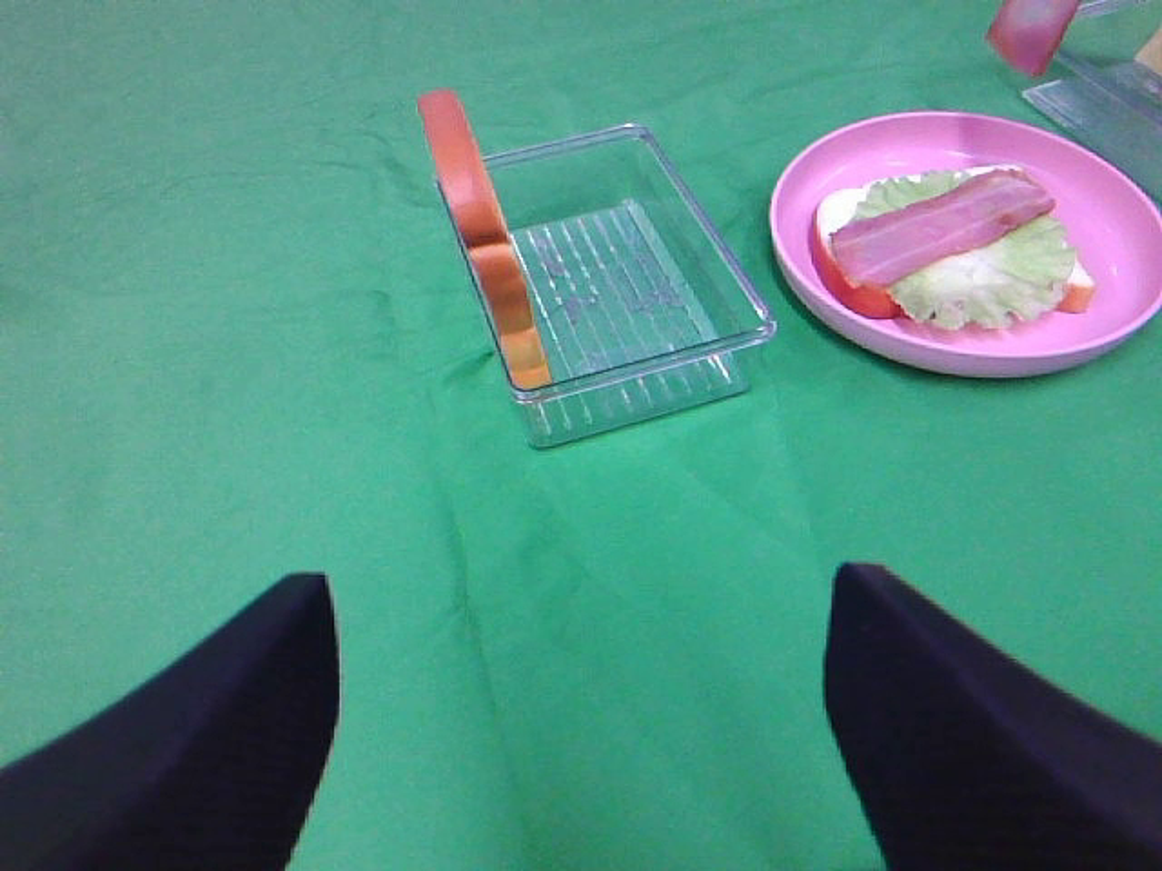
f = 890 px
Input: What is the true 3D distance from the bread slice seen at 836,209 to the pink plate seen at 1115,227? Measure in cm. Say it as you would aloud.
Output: Fifteen centimetres
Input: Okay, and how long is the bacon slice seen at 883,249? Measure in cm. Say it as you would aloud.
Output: Twelve centimetres
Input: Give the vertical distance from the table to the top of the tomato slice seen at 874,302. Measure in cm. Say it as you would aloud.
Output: Two centimetres
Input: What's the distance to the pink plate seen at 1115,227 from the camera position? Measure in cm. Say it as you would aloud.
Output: Fifty-one centimetres
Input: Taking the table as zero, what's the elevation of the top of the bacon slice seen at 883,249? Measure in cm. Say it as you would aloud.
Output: Four centimetres
